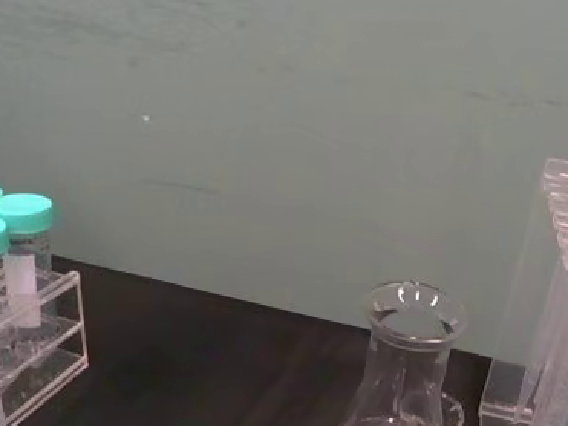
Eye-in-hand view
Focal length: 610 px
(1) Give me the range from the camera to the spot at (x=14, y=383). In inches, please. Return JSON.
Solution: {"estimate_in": 15.3}
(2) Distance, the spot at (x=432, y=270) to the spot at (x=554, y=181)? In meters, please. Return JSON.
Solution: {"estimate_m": 0.442}
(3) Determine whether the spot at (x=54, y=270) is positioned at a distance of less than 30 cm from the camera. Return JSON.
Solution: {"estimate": false}
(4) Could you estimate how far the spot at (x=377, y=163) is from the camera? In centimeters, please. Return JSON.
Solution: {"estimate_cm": 73.0}
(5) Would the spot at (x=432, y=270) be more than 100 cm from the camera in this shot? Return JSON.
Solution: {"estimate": false}
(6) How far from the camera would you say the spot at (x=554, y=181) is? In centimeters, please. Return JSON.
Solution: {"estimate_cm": 33.0}
